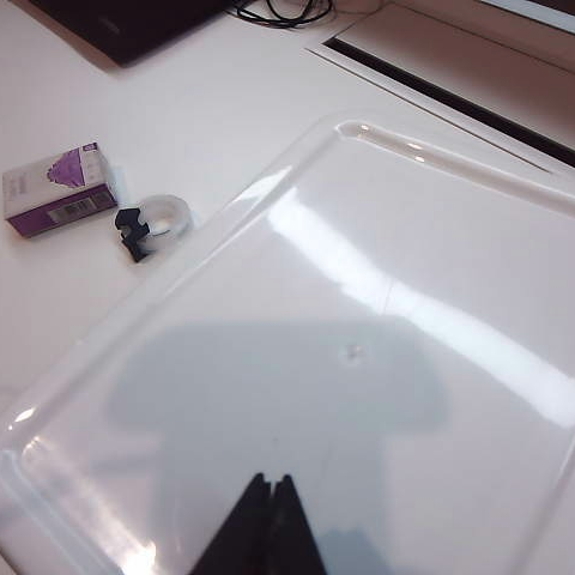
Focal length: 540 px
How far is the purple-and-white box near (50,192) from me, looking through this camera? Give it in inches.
15.6
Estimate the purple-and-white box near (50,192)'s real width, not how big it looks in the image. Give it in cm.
5.3
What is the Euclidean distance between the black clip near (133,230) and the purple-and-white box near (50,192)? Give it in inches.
2.9
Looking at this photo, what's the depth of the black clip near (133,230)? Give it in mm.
378
